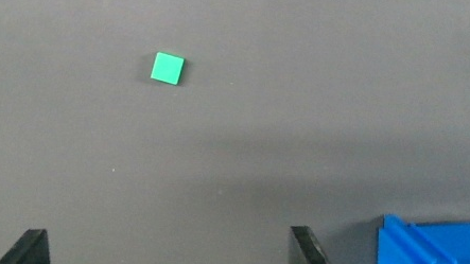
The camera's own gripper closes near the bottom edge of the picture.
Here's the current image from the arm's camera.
The remaining forward travel before the fingers are even with the green cube at <168, 68> is 408 mm.
Relative to the jaws, the side-to-side position of the green cube at <168, 68> is 29 mm to the left.
